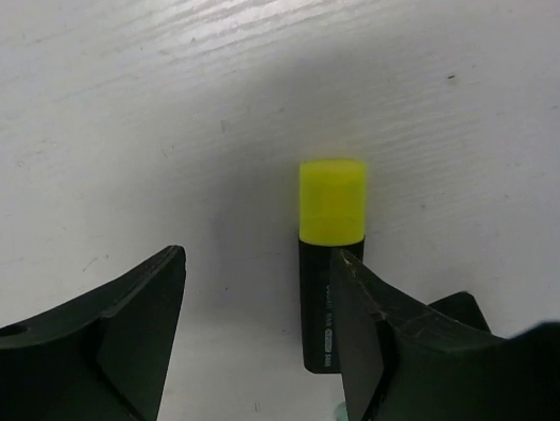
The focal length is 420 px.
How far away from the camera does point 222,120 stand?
0.557ft

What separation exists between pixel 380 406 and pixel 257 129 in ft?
0.388

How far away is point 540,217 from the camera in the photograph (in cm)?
18.3

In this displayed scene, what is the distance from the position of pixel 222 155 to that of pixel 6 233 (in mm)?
111

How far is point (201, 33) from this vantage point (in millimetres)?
157

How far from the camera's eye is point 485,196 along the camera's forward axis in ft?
0.589

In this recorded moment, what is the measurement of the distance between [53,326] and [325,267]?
11.7cm

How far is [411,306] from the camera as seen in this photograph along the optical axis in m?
0.092

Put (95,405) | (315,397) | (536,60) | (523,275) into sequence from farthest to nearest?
1. (315,397)
2. (523,275)
3. (536,60)
4. (95,405)

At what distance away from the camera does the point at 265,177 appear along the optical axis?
0.585 ft

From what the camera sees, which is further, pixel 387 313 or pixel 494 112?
pixel 494 112

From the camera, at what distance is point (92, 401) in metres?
0.076

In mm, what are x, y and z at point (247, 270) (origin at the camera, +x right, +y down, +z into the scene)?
(-15, 28, 196)

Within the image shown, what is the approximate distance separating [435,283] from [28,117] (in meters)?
0.194

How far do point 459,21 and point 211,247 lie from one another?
0.446 ft

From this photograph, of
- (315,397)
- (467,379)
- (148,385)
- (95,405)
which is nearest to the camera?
(467,379)

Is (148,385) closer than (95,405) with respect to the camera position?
No

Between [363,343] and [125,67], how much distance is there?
0.447 feet

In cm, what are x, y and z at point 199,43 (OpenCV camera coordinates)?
(-3.1, -6.4, 15.9)

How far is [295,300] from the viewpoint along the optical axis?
201 mm

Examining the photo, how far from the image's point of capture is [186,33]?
15.8 cm

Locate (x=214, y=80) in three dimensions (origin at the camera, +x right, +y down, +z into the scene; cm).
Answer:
(-2.6, -5.1, 16.4)

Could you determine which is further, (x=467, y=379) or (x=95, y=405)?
(x=95, y=405)
